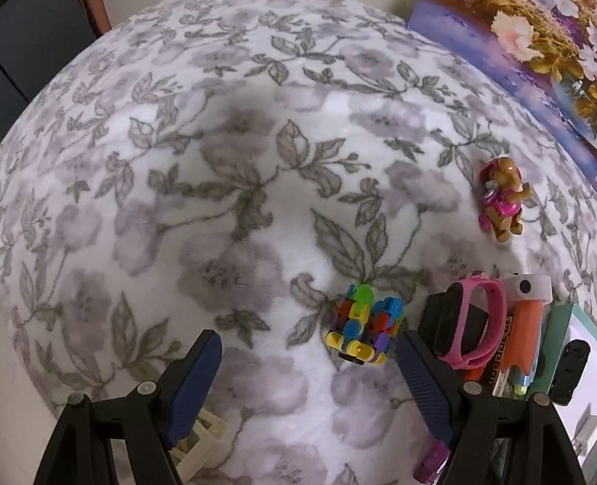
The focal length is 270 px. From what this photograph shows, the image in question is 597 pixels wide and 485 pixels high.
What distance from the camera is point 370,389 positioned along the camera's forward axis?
157 millimetres

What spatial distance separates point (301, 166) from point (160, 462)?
7.89 inches

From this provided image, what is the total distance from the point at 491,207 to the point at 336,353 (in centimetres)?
17.6

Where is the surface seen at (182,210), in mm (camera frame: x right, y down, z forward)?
(-88, -26, 190)

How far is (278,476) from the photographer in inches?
5.28

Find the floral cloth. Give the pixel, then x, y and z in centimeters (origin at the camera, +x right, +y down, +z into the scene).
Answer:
[220,180], at (-6.0, -4.8, 19.8)

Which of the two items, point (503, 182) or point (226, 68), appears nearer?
point (503, 182)

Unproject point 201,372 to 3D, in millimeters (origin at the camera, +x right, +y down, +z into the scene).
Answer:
(-37, 48, 87)

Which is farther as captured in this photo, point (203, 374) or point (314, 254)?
point (314, 254)

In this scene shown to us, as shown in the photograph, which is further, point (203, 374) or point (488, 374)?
point (488, 374)

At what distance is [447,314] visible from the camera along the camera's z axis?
137 mm

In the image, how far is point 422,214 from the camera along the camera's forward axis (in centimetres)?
19.7

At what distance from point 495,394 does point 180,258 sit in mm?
255

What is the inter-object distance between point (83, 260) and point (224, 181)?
14.2 cm

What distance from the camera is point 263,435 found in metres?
0.144

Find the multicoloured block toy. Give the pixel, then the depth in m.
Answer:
(364, 328), 0.142 m

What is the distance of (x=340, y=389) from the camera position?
0.157 m

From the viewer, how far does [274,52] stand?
25.5cm

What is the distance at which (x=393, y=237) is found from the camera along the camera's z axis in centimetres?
19.0
